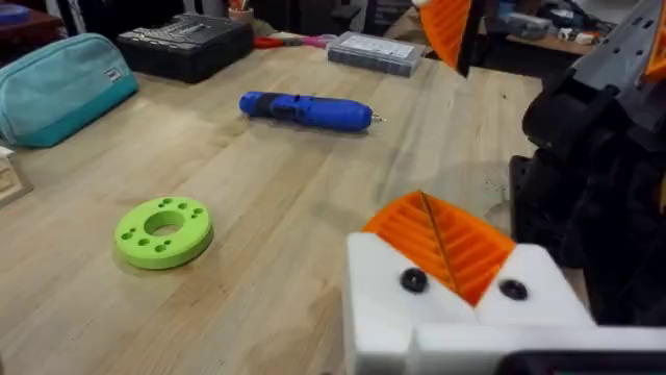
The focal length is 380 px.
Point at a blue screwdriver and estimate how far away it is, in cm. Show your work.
Location: (306, 108)
Edge pixels: (239, 102), (374, 119)
Apparent size = √((374 - 239)² + (119 - 102)²) = 136 px
True size ≈ 21.0 cm
Depth = focal length · true size / apparent size = 380 · 21.0 / 136 = 58.7 cm
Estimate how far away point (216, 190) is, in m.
0.457
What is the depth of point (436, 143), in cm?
59.5
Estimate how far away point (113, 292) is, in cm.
33.3
